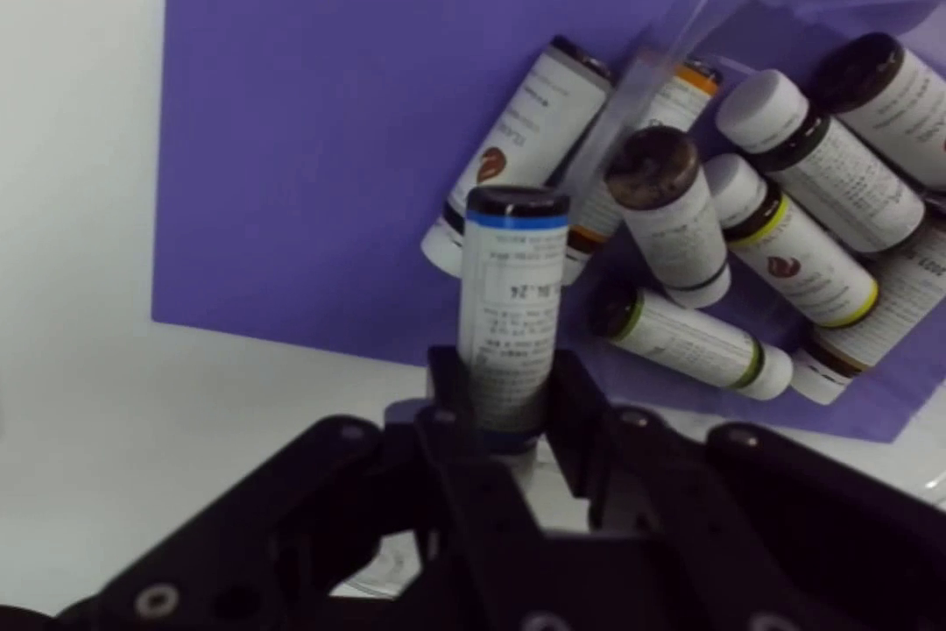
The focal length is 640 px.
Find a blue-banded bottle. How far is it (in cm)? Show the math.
Pixel: (513, 301)
Opposite edges: (459, 314), (557, 324)
Apparent size = √((557 − 459)² + (324 − 314)²) = 99 px
Physical size ≈ 2.3 cm
Depth = focal length × physical size ÷ apparent size = 640 × 2.3 ÷ 99 = 14.9 cm
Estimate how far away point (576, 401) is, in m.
0.14
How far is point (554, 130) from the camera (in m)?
0.19
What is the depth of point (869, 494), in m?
0.10
